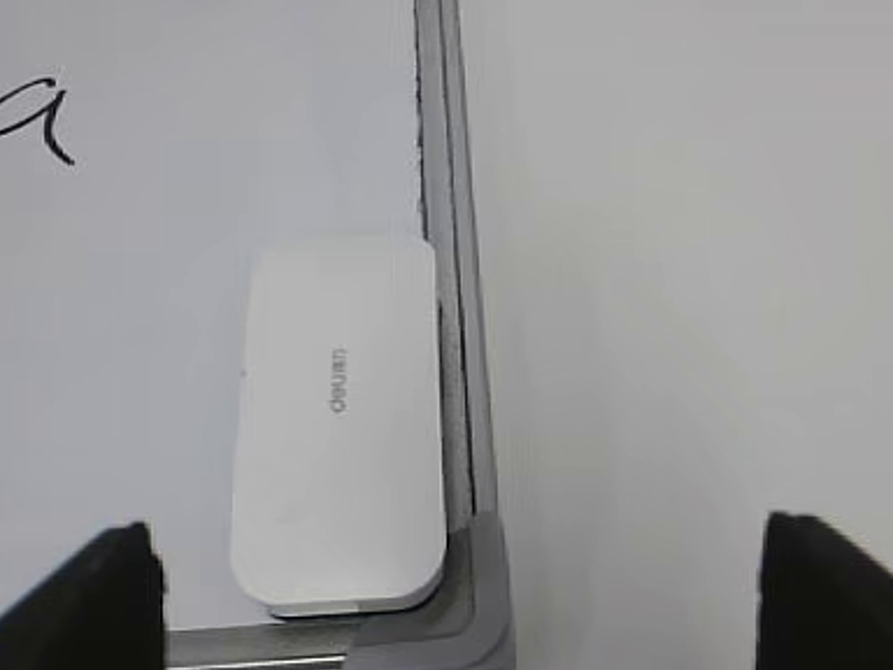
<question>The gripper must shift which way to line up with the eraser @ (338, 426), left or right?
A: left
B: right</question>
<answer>A</answer>
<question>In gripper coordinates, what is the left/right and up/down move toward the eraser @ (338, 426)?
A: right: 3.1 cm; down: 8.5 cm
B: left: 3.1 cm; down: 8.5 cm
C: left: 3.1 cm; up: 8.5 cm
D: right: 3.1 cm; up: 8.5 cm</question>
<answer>B</answer>
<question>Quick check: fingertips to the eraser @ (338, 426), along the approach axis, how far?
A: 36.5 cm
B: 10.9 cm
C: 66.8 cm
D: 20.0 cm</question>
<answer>D</answer>
